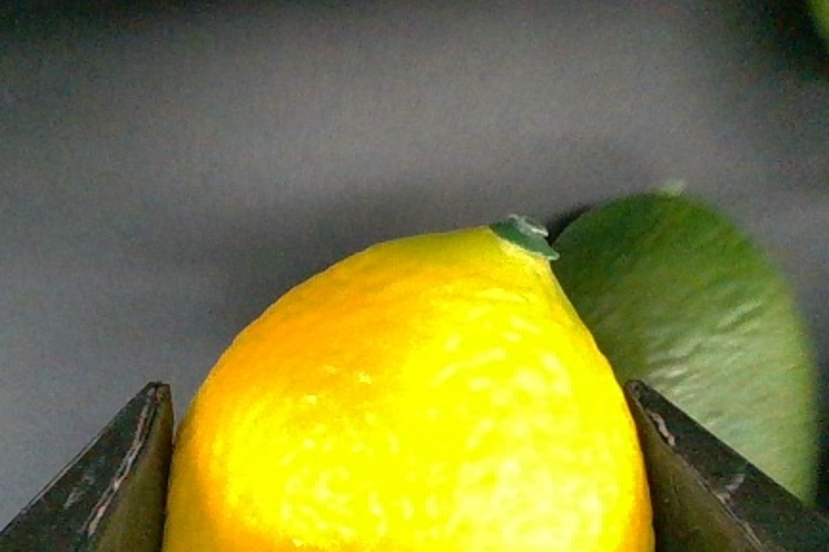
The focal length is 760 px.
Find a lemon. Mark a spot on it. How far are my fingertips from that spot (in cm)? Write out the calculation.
Where the fingertips would meet: pixel (386, 413), depth ≈ 10.0 cm
Lemon: pixel (409, 495), depth ≈ 7.4 cm
Ahead = object depth − fingertip depth = 7.4 − 10.0 = -2.6 cm
Right of the fingertips ≈ 0.0 cm
Down from the fingertips ≈ 0.2 cm
Straight-line distance = √(ahead² + right² + down²) = √((-2.6)² + 0.0² + 0.2²) = 2.6 cm
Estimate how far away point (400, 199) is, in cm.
18.3
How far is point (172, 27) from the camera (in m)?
0.181
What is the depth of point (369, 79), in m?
0.181
